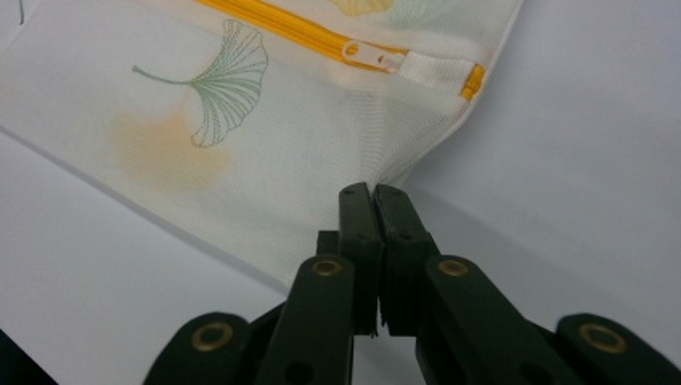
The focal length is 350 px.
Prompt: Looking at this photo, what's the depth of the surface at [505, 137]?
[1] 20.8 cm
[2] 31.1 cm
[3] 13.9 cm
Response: [3]

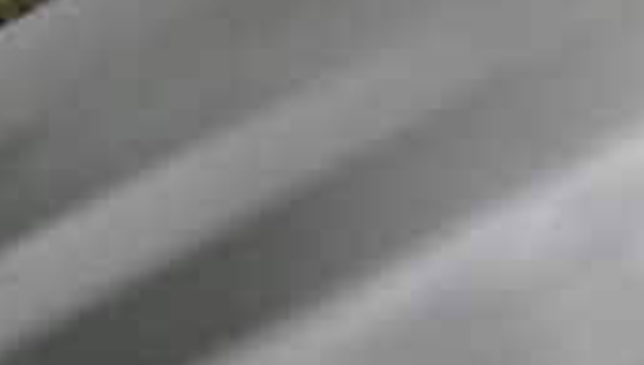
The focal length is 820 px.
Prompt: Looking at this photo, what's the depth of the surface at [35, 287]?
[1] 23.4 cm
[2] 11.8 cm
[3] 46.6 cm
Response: [2]

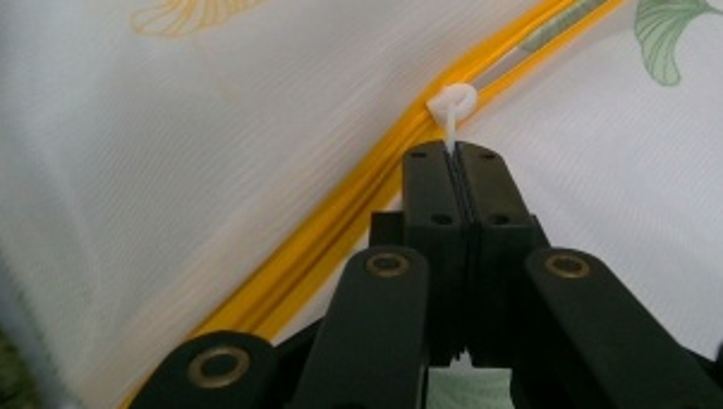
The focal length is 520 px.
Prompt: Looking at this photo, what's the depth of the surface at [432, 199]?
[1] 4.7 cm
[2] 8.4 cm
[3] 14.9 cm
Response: [2]

